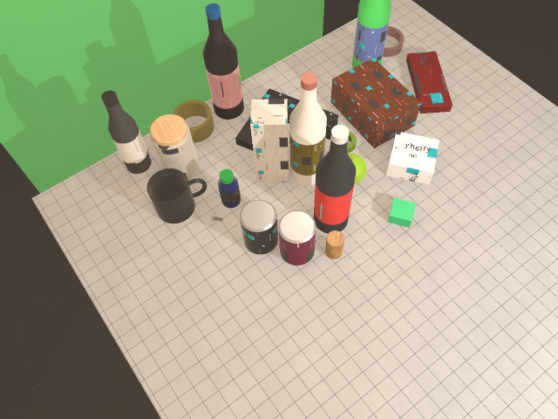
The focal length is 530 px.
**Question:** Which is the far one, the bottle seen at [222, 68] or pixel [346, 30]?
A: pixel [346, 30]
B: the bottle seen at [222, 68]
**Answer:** A

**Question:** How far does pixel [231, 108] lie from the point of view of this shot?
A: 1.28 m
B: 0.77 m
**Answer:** A

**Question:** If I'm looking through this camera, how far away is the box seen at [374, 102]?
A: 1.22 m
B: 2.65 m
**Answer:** A

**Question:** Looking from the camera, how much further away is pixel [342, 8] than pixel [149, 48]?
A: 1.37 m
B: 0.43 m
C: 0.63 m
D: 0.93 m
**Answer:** D

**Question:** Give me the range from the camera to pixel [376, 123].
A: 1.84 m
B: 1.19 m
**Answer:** B

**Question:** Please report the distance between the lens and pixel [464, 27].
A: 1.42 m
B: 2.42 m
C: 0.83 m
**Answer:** B

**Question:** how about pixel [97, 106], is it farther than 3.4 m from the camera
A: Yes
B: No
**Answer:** B

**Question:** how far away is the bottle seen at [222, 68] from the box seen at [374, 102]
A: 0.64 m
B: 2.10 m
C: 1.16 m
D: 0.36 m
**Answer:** D

